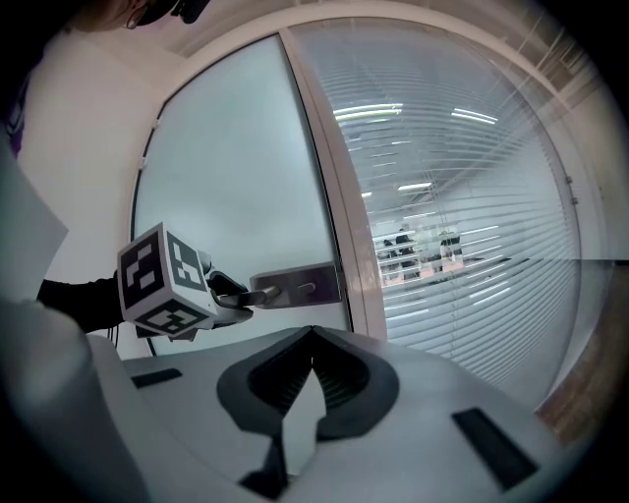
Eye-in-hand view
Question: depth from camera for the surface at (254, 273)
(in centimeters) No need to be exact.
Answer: 29 cm

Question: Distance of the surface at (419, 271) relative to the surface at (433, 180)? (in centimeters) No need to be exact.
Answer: 18 cm

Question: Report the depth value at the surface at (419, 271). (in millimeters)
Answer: 226 mm

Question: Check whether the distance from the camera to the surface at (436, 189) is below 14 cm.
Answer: No

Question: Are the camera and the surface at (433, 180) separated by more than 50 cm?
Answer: No

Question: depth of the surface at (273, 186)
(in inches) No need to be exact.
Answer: 11 in

